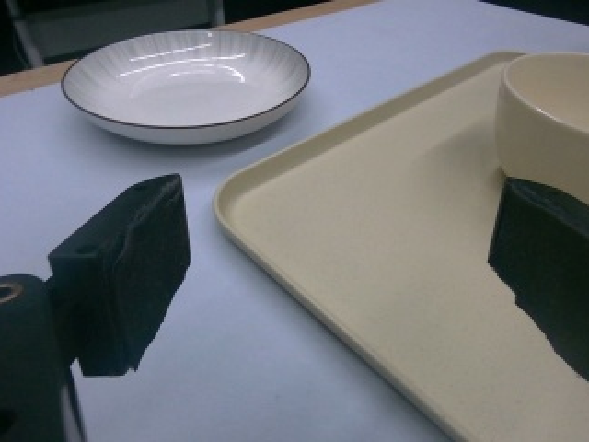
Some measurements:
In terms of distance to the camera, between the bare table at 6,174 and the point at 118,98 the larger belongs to the point at 118,98.
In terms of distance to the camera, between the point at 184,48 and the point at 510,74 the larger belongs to the point at 184,48.
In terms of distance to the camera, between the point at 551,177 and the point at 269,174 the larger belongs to the point at 269,174.
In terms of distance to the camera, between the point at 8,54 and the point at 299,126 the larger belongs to the point at 8,54.
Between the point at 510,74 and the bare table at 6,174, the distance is 32.0 cm.
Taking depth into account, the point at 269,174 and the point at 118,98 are 15.9 cm apart.
